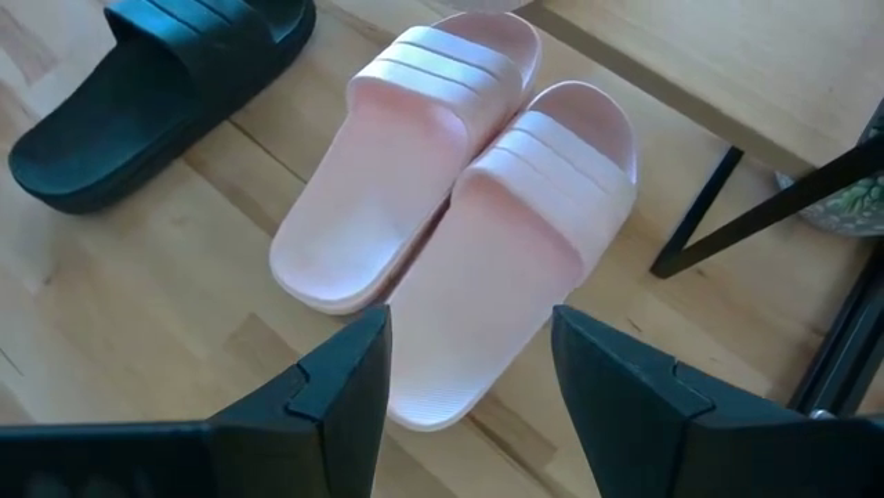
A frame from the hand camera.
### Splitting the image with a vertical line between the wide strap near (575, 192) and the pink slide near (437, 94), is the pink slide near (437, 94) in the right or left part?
left

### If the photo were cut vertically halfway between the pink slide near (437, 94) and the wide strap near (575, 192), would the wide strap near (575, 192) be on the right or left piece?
right

